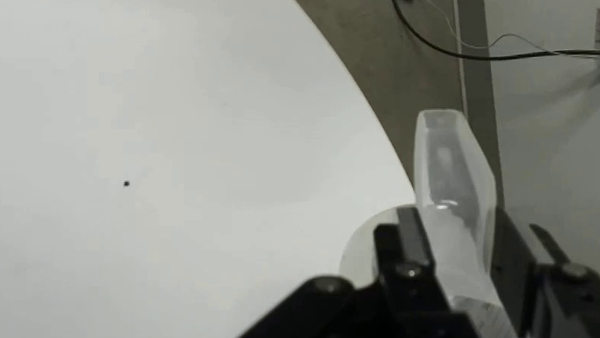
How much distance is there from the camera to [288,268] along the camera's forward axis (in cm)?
33.9

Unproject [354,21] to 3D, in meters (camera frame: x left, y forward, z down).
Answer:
(-0.124, 1.265, -0.336)

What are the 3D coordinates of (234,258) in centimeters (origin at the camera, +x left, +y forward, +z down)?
(3.8, 32.6, 5.3)

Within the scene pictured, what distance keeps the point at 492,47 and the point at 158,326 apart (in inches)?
48.44

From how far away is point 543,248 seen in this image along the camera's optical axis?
134mm

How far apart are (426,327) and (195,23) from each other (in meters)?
0.274

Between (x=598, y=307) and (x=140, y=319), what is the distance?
246mm

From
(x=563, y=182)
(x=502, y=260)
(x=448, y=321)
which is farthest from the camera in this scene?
(x=563, y=182)

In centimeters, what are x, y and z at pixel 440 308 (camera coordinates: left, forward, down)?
(-2.8, 10.6, 2.7)

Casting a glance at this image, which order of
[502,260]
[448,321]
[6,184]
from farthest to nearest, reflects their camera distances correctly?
[6,184] → [502,260] → [448,321]

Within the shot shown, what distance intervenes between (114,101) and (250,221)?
100mm

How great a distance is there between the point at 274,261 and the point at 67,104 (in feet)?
0.464

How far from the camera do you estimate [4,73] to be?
0.954 ft

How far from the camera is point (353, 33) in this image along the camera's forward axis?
126.1cm

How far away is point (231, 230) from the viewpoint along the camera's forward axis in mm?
328

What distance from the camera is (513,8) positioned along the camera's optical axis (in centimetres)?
127.5

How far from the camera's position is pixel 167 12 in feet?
1.075

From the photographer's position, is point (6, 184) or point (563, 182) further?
point (563, 182)

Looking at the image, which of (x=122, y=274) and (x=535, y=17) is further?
(x=535, y=17)

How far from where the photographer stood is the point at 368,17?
1.290 meters

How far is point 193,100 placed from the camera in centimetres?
32.8

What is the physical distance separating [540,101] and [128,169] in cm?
110.6
